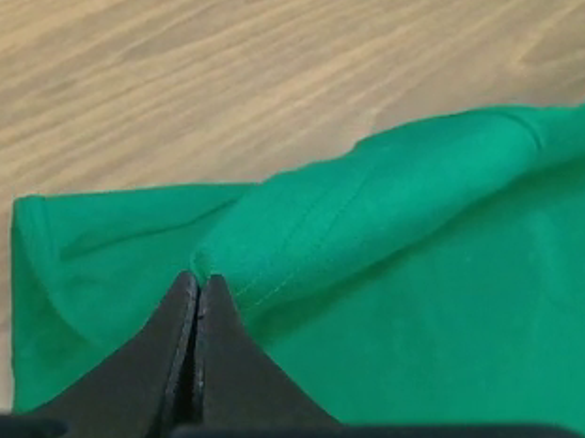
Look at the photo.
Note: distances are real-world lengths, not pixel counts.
How far is it from pixel (x=476, y=307) over to pixel (x=337, y=130)?

Best guess: 0.107 m.

Determine whether pixel (x=305, y=151) is positioned farther from the camera than pixel (x=38, y=318).

Yes.

Give the 3D distance separating pixel (x=305, y=151) and pixel (x=281, y=382).

My estimate is 0.273 m.

Taking 0.2 m as the threshold, is pixel (x=140, y=94) beyond it from the camera?

Yes.

Of the two, pixel (x=476, y=307) and pixel (x=281, y=382), which one is farther back?

My answer is pixel (x=476, y=307).

Please tell me the depth of pixel (x=337, y=130) as seen from the camera.

Maybe 0.367 m.

